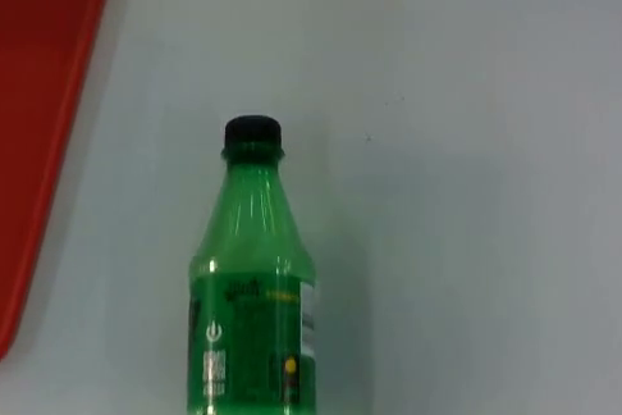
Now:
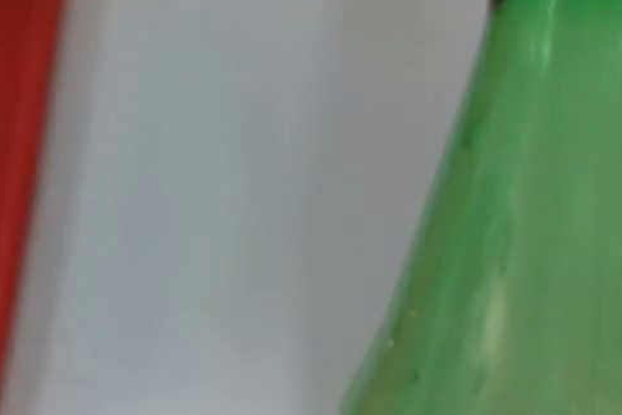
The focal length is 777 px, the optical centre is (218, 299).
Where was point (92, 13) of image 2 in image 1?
[105, 26]
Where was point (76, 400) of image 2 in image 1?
[84, 252]
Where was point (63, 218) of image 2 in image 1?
[81, 144]
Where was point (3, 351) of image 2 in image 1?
[41, 221]
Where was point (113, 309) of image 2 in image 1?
[110, 198]
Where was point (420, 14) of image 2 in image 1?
[295, 33]
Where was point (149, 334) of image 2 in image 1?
[131, 214]
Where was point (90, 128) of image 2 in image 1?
[100, 92]
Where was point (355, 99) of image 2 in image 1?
[258, 79]
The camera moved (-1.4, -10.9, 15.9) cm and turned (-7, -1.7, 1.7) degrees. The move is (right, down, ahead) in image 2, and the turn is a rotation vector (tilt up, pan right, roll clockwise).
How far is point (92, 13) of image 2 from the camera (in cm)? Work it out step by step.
Match in image 1: (105, 26)
Lens distortion: small
Corrected for the turn = (105, 26) rotated by (7, 1.7, -1.7) degrees = (113, -81)
Disparity in y = -81 − 13 = -94 px
Pixels from centre = -81 − 299 = -380 px
Depth = (focal length × move down − pixels from centre × move ahead) / disparity = (777 × (-10.9) − (-380) × 15.9) / (-94) = (-8469.3 − (-6042)) / (-94) = -2427.3 / (-94) = 25.8 cm
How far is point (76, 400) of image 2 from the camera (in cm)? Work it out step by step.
Match in image 1: (84, 252)
Lens distortion: small
Corrected for the turn = (84, 252) rotated by (7, 1.7, -1.7) degrees = (103, 160)
Disparity in y = 160 − 400 = -240 px
Pixels from centre = 160 − 299 = -139 px
Depth = (focal length × move down − pixels from centre × move ahead) / disparity = (777 × (-10.9) − (-139) × 15.9) / (-240) = (-8469.3 − (-2210.1)) / (-240) = -6259.2 / (-240) = 26.1 cm
